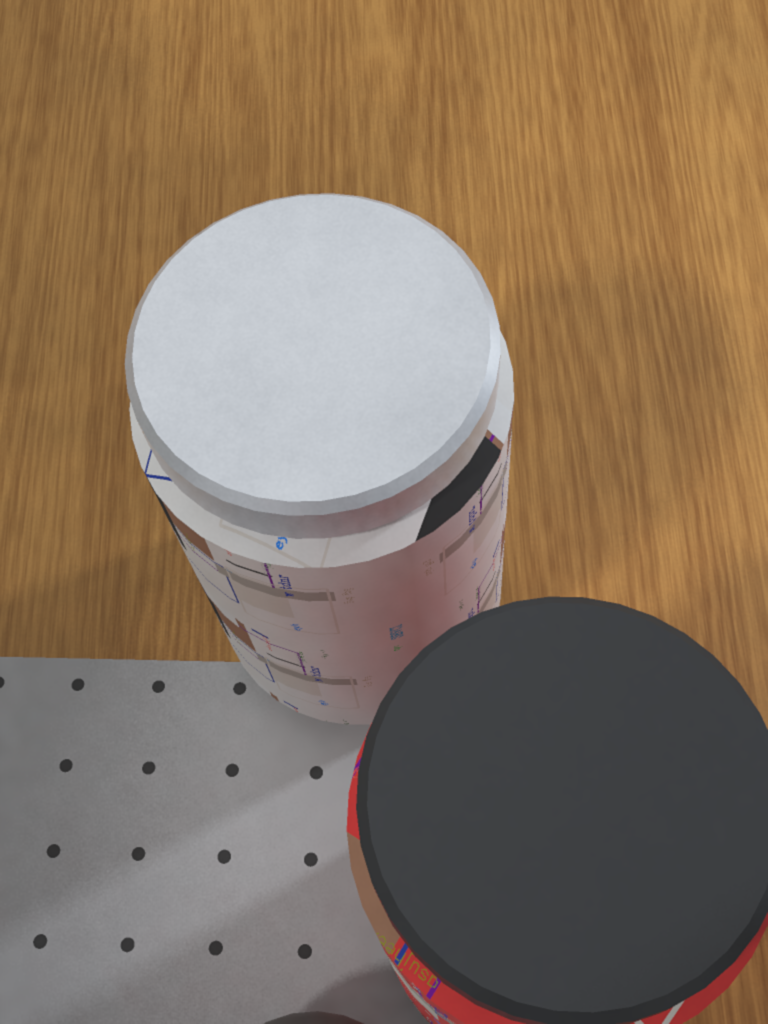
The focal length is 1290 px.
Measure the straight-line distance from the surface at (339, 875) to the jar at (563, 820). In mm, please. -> approx. 155 millimetres
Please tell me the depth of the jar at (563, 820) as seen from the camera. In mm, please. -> approx. 212 millimetres
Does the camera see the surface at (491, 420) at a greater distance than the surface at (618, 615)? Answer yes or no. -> yes
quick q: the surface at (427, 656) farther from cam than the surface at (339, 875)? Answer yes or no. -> no
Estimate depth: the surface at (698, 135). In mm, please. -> approx. 454 millimetres
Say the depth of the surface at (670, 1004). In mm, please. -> approx. 201 millimetres
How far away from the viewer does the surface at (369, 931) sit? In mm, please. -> approx. 346 millimetres
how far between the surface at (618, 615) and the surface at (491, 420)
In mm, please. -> approx. 58 millimetres
